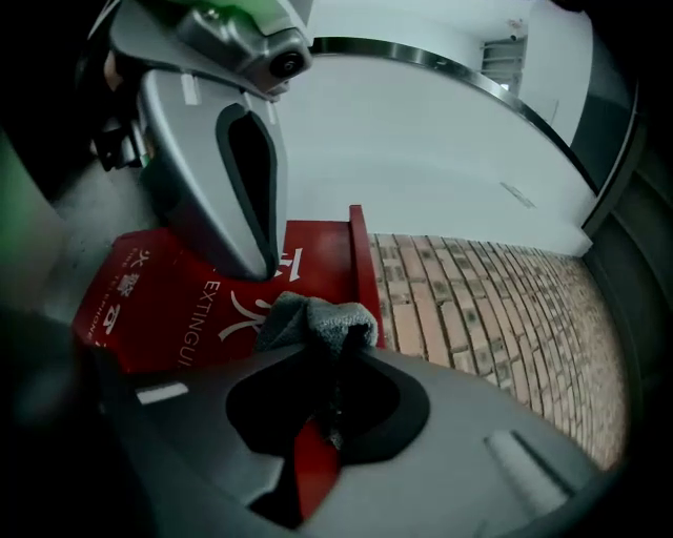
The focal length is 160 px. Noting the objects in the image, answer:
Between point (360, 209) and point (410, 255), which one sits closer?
point (360, 209)

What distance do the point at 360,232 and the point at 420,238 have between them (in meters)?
0.401

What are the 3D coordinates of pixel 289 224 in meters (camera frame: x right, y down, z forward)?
(-0.056, -0.050, 0.194)

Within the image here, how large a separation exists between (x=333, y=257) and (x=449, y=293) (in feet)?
1.164

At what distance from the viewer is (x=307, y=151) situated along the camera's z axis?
0.377 m

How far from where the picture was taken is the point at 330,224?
0.635ft

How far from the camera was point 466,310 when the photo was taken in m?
0.312

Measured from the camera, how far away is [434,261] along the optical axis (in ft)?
1.345

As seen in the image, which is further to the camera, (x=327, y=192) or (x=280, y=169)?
(x=327, y=192)

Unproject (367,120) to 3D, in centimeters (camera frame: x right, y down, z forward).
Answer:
(9.7, -41.3, 35.8)

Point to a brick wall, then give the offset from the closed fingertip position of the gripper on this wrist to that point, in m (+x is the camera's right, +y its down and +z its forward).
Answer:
[473, 316], offset (0.346, 0.076, 0.194)

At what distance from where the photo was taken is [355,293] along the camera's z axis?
0.127 metres

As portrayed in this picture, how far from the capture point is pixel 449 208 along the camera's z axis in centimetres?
42.5

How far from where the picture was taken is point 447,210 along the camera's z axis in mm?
428

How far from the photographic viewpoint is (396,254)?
0.426 metres

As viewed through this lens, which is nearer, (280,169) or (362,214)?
(280,169)

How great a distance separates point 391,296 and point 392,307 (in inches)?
1.02

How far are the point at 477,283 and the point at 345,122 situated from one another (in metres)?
0.595
